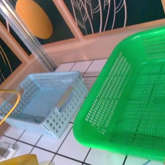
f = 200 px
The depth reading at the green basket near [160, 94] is 488 mm.
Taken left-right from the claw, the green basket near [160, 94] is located 158 mm to the right.
